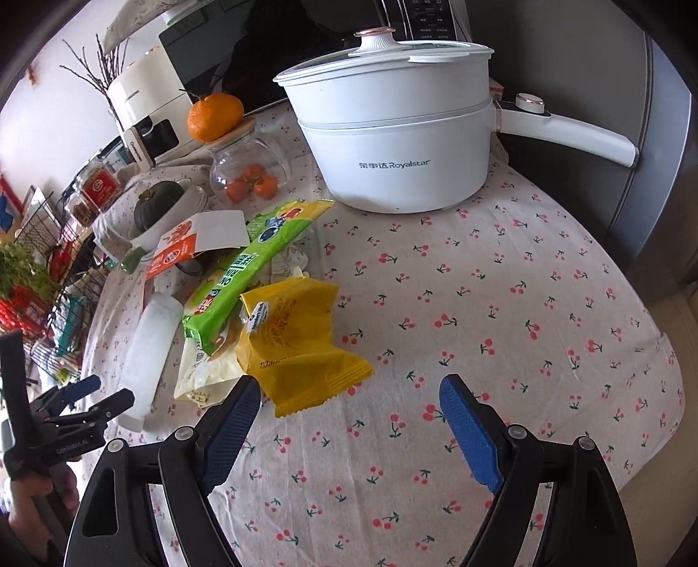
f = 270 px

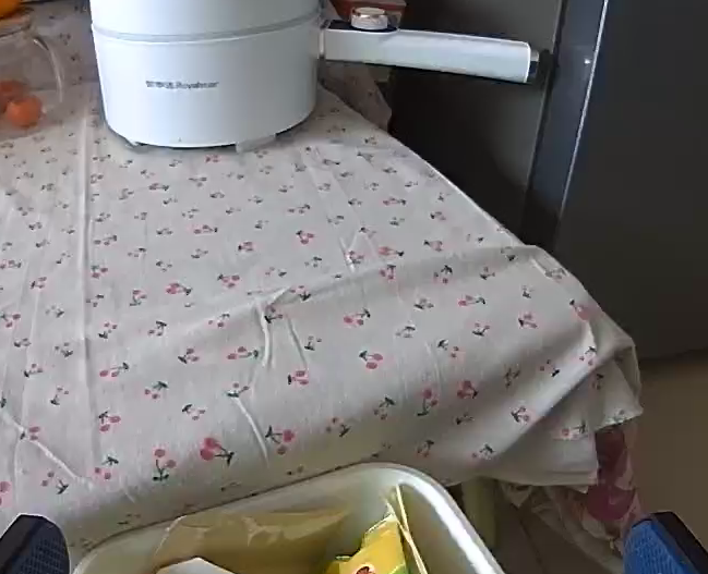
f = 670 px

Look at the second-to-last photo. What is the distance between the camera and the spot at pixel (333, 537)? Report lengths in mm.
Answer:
It's 139 millimeters away.
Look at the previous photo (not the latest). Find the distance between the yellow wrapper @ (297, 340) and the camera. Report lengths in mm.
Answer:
Around 151 millimeters.
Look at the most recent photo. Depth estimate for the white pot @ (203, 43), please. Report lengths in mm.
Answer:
I'd estimate 531 millimeters.
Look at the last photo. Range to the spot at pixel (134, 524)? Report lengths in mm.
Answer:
That's 323 millimeters.
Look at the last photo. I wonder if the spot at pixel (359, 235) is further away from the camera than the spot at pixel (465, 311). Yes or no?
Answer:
Yes
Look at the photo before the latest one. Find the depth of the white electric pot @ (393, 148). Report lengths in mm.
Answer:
Depth: 202 millimeters.
